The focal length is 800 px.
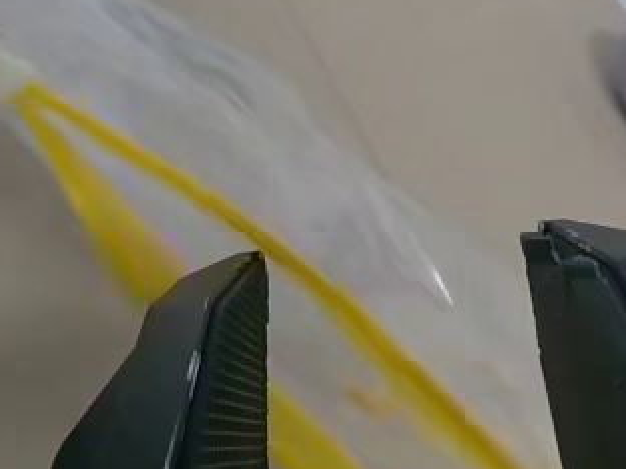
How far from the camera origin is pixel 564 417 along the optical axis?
8.5 centimetres

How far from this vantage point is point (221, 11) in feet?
0.856

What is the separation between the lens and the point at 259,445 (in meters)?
0.087

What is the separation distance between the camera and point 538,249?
95 millimetres

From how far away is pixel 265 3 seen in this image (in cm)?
28.3

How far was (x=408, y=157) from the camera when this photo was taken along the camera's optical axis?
0.947ft

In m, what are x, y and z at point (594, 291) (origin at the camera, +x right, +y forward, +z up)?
(0.027, 0.076, -0.005)

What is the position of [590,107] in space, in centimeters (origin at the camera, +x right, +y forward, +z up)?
(15.9, 44.6, 7.3)

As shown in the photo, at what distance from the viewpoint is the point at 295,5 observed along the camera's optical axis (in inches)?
11.69

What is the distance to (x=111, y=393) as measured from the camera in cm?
7.0

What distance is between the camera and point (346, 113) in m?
0.277

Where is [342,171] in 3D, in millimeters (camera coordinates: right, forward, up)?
(9, 252, 20)
